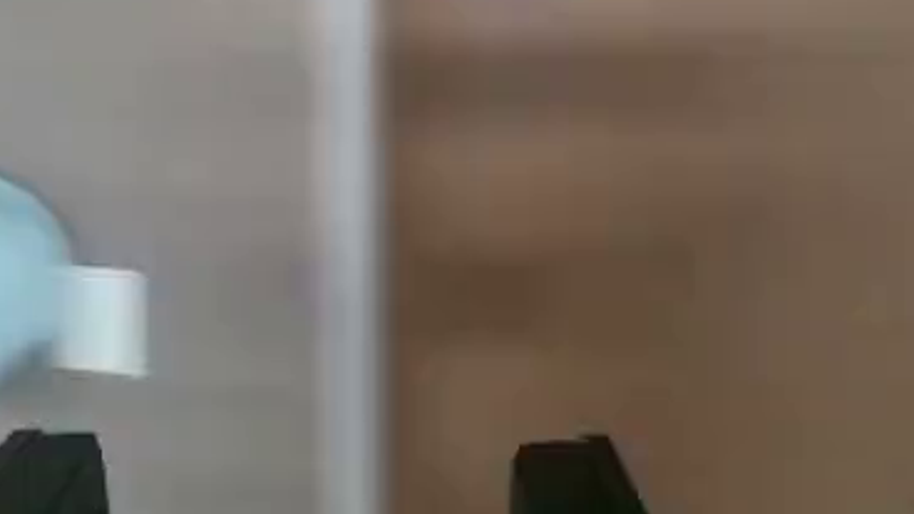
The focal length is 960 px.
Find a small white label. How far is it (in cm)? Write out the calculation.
Position in the image: (98, 319)
Opposite edges: (61, 316), (147, 325)
Span in the image = √((147 - 61)² + (325 - 316)²) = 86 px
True span ≈ 3.7 cm
Depth = focal length × true span / span in the image = 960 × 3.7 / 86 = 41.3 cm
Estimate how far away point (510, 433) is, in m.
0.38
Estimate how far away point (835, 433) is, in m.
0.36
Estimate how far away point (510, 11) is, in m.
0.35
